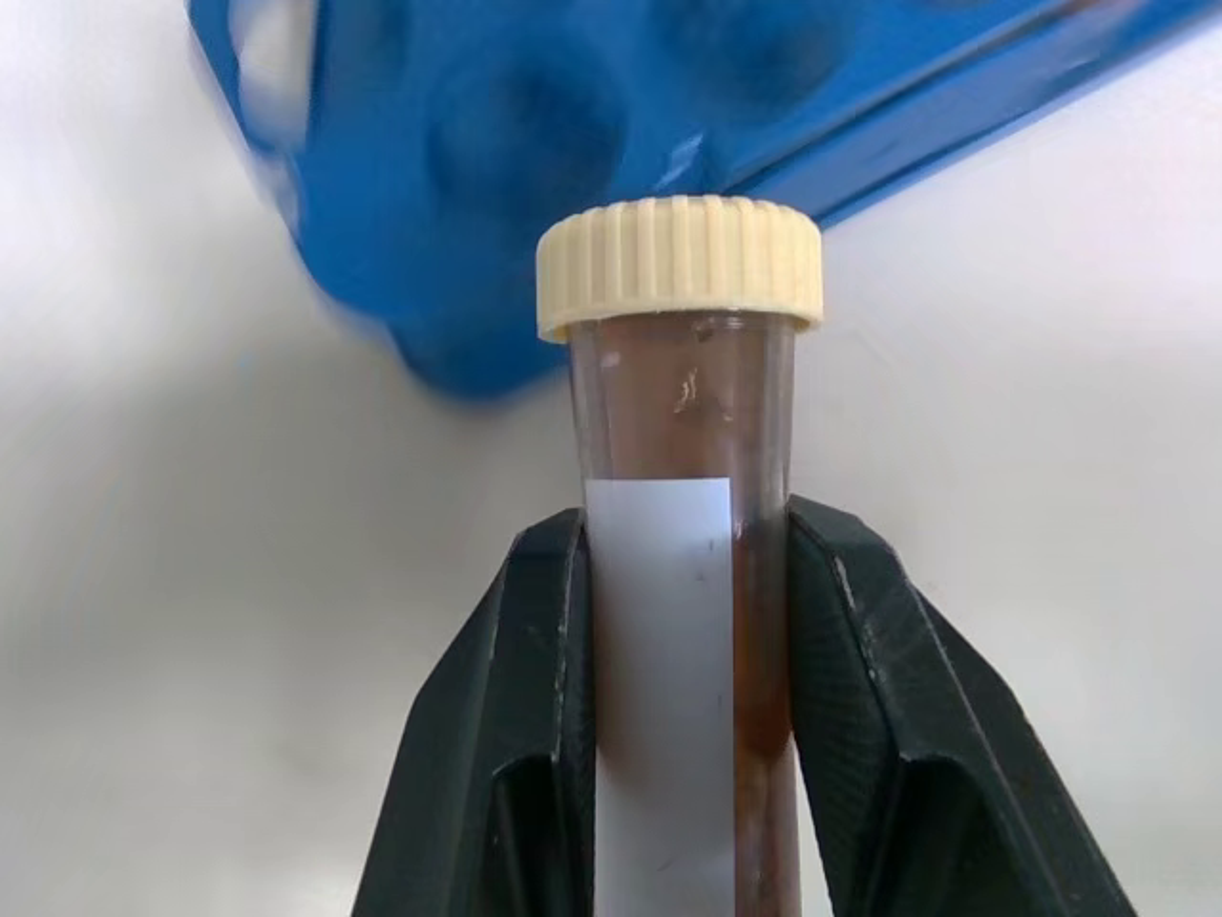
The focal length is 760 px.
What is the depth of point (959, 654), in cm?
6.4
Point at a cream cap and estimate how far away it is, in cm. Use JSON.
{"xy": [659, 253], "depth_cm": 7.3}
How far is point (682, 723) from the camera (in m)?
0.078
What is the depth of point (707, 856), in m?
0.078
